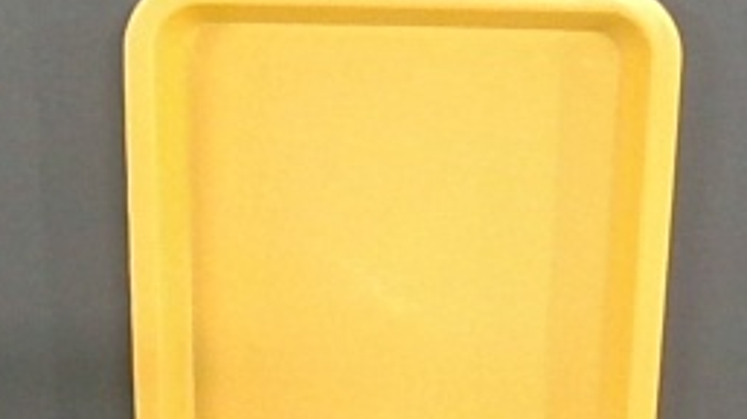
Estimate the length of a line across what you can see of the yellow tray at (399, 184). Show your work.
Actual size ≈ 26.3 cm
Edges: (133, 294), (662, 304)
Apparent size = √((662 - 133)² + (304 - 294)²) = 529 px
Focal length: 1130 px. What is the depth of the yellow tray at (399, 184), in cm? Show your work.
Distance from the camera = focal length · actual size / apparent size = 1130 · 26.3 / 529 = 56.2 cm
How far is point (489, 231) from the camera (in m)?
0.577
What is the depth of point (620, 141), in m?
0.565
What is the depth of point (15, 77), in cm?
56.5
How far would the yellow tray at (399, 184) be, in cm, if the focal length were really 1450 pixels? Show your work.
Distance from the camera = focal length · actual size / apparent size = 1450 · 26.3 / 529 = 72.1 cm
